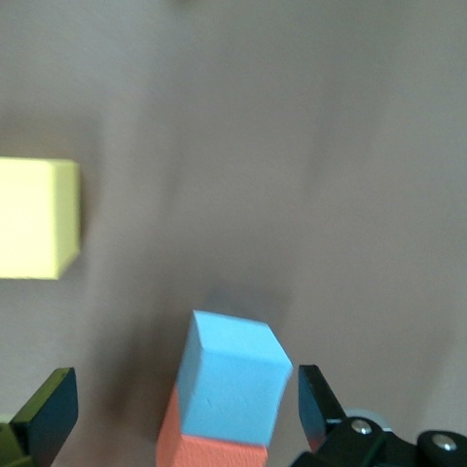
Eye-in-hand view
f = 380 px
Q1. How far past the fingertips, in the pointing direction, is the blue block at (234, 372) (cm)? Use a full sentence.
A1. For the fingertips to be even with the blue block at (234, 372), the arm must advance 5.9 centimeters.

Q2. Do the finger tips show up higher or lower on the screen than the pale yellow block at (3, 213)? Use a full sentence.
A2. The finger tips are lower in the 2D image.

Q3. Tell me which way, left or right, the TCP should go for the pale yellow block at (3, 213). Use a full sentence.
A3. To bring the tool in line with the pale yellow block at (3, 213), nudge it left.

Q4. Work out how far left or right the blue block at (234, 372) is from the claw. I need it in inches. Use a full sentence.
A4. The lateral move that lines the hand up with the blue block at (234, 372) is 1.0 inches right.

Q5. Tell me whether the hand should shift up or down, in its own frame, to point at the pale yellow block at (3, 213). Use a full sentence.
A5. In the end effector's frame, pointing straight at the pale yellow block at (3, 213) requires the gripper to move up.

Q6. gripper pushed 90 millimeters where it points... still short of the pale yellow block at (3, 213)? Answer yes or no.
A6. No

